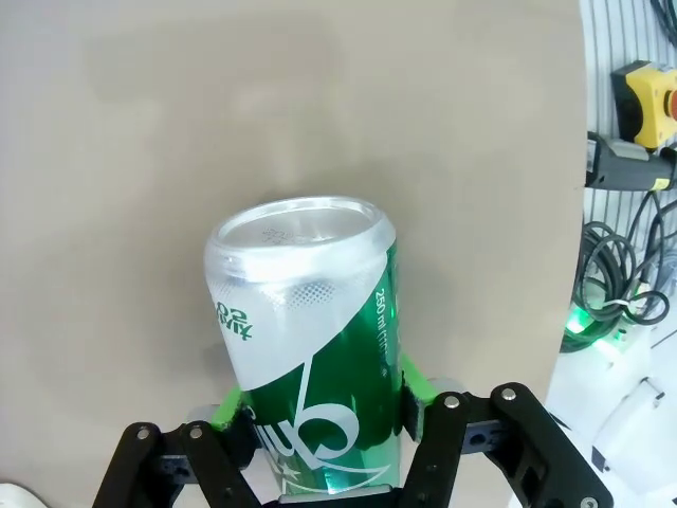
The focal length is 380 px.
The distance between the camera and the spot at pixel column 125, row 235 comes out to 11.1cm.
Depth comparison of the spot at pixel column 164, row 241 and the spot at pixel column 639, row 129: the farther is the spot at pixel column 639, row 129.
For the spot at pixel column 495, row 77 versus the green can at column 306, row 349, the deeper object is the spot at pixel column 495, row 77.
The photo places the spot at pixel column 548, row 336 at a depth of 20.1cm.
